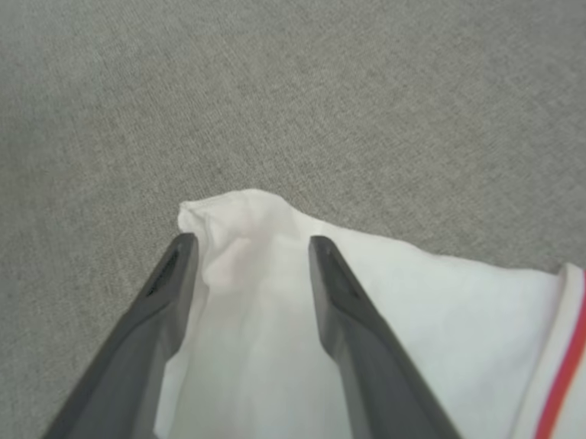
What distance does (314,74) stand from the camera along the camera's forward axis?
162 mm

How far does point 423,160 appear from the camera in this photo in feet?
0.465

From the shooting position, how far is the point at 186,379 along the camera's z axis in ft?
0.375

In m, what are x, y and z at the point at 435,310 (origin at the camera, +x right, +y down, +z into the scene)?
(0.041, 0.027, 0.118)

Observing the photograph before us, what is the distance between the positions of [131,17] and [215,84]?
0.077m

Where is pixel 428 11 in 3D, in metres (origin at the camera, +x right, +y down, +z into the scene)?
(0.061, -0.093, 0.175)

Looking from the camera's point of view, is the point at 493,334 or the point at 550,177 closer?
the point at 493,334

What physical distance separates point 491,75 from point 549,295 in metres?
0.088

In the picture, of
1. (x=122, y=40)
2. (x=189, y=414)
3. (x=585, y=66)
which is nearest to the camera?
(x=189, y=414)

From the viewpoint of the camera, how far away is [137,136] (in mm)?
156

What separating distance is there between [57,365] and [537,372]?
0.485 feet

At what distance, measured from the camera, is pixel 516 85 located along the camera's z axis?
0.155m

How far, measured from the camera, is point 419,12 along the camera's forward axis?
0.573ft

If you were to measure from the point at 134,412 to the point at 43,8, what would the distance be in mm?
250

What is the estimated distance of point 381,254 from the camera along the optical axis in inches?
4.97

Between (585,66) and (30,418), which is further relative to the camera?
(585,66)

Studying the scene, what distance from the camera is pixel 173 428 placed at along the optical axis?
0.110m

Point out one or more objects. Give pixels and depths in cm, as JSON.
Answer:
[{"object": "garment", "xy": [438, 305], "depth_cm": 11.9}]
